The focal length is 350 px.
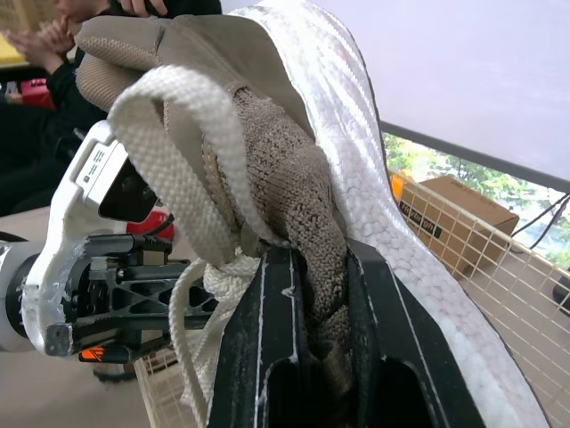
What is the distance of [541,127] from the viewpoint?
54.4 centimetres

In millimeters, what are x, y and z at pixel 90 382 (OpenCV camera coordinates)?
(-190, 162, 336)

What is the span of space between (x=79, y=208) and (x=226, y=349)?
0.461ft

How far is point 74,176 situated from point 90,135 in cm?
2.2

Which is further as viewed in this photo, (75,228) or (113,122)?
(75,228)

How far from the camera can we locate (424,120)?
69.9 cm

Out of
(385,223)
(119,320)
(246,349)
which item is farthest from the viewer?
(119,320)

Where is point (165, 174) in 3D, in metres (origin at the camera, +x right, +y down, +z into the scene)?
(-0.028, -0.010, 0.080)

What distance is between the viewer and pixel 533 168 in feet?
1.85

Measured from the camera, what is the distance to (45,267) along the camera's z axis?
0.16 m

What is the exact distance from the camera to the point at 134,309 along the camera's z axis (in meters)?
0.15

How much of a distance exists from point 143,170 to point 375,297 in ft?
0.18

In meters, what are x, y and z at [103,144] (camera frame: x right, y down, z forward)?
(-0.088, -0.035, 0.167)

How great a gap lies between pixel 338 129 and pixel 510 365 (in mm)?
83

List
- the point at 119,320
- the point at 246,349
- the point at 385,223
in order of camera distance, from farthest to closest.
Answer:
1. the point at 119,320
2. the point at 385,223
3. the point at 246,349

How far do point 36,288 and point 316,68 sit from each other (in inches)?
6.08

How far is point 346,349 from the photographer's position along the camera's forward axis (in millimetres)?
73

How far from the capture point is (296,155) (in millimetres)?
90

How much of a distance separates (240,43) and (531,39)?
23.46 inches

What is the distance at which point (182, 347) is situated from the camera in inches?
4.74

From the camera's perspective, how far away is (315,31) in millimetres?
137

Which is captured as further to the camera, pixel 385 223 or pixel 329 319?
pixel 385 223
